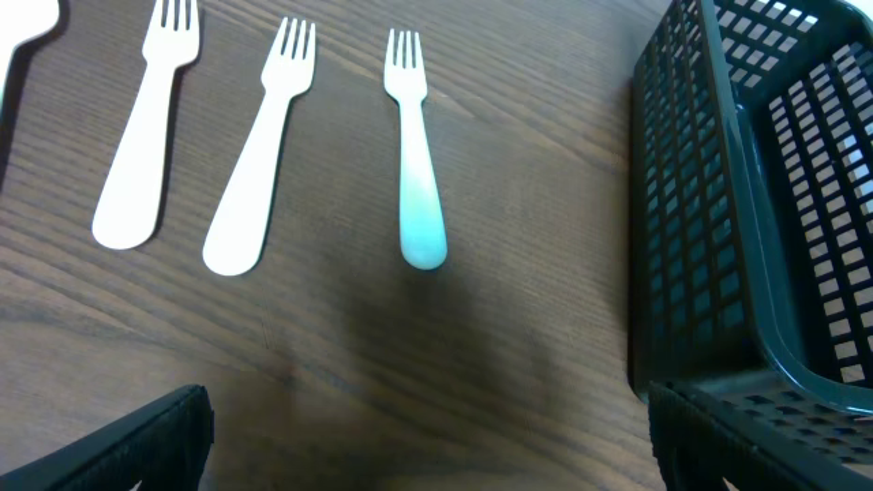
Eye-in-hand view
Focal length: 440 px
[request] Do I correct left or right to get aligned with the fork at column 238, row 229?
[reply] left
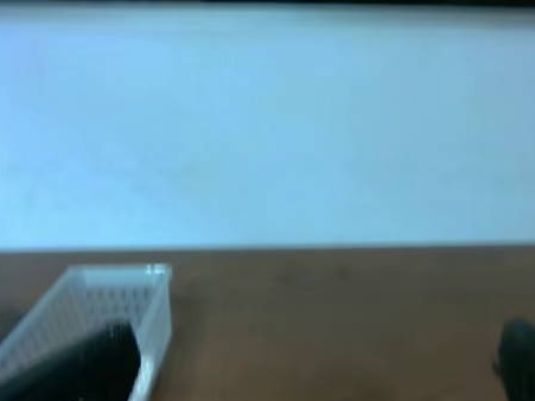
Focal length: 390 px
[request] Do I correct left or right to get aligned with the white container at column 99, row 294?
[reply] left
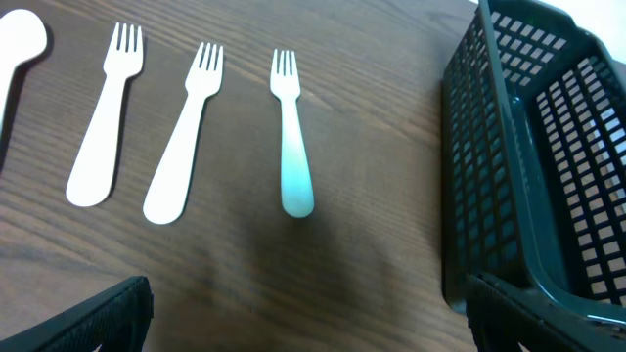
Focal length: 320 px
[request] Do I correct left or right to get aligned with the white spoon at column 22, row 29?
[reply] left
